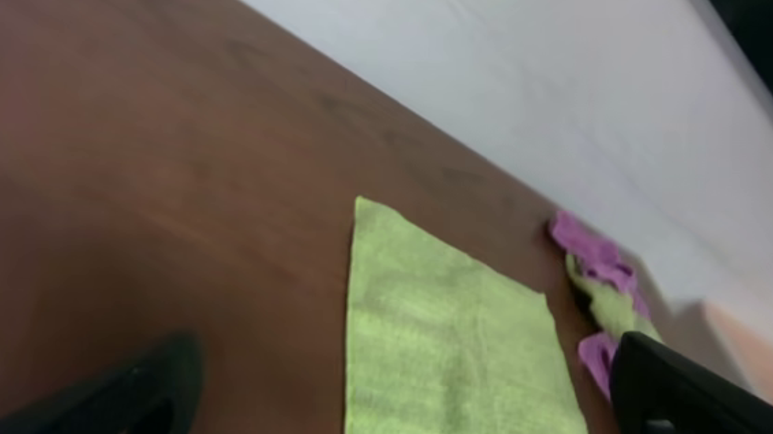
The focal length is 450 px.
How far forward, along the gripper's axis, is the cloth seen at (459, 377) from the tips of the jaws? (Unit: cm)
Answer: 20.4
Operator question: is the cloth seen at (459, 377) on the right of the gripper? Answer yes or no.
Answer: Yes.
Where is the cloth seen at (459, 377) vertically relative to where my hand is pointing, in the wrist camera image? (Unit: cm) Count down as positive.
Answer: +23.7
